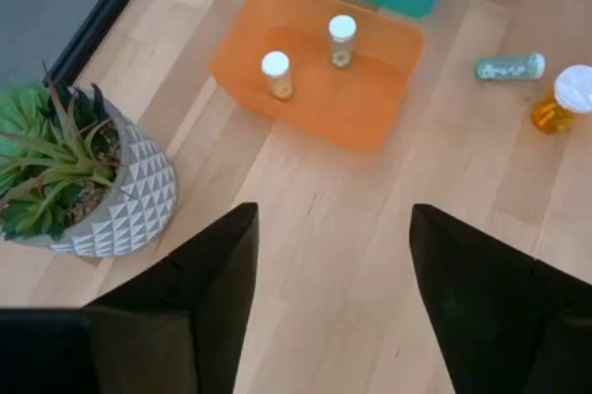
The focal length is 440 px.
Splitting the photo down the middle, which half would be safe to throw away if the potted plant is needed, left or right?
right

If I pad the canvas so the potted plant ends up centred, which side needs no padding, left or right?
right

